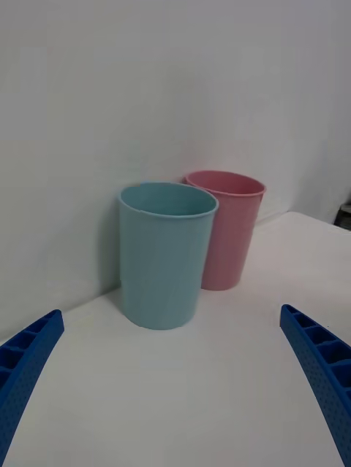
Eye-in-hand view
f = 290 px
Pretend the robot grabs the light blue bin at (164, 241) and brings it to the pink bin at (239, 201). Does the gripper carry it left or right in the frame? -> Right.
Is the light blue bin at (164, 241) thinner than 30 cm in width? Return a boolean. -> True
